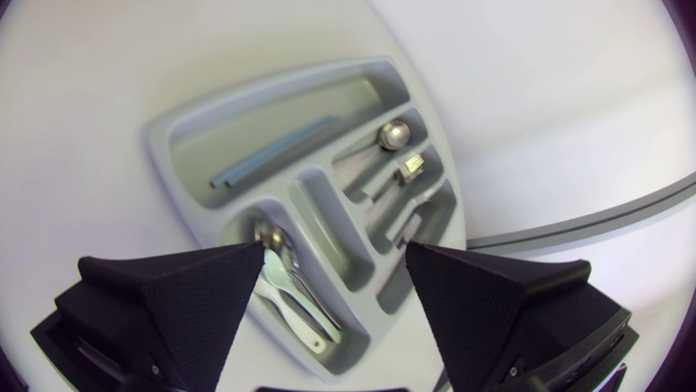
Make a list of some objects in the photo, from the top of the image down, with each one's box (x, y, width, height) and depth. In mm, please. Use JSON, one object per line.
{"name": "gray cutlery tray", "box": [148, 59, 315, 324], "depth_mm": 239}
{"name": "blue chopstick", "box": [209, 115, 129, 73], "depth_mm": 198}
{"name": "metal spoon", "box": [335, 120, 76, 68], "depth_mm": 366}
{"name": "metal fork", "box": [365, 154, 59, 76], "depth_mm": 379}
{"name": "metal spoon", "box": [254, 220, 87, 110], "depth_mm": 196}
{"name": "white plastic utensil", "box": [253, 278, 73, 76], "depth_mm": 206}

